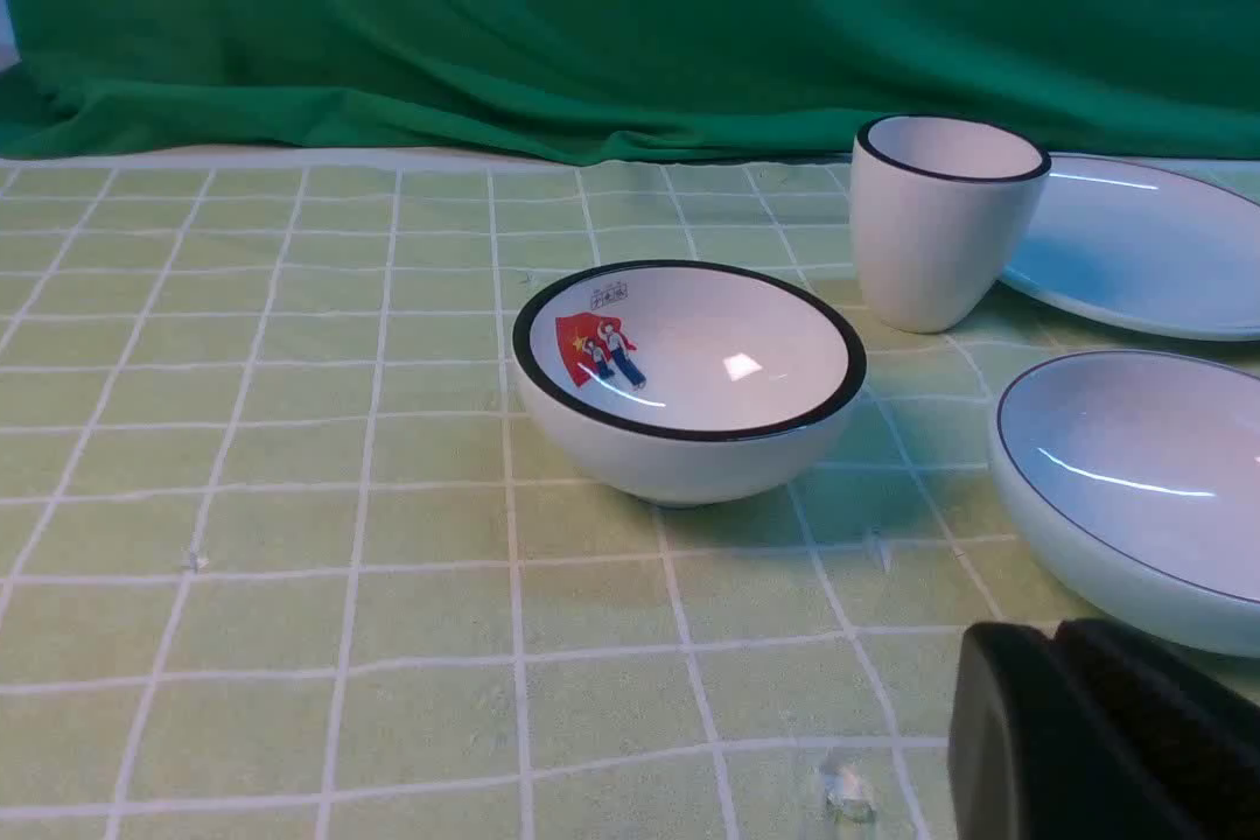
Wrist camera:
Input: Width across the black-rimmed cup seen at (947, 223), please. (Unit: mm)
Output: Somewhere near 67 millimeters.
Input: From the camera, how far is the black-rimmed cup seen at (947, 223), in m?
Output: Somewhere near 0.404 meters.
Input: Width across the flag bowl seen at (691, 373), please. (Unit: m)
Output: Somewhere near 0.103 meters.
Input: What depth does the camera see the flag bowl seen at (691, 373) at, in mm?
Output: I'd estimate 379 millimeters.
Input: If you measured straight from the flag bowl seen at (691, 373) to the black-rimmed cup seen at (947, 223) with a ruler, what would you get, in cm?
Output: About 11.8 centimeters, straight-line.
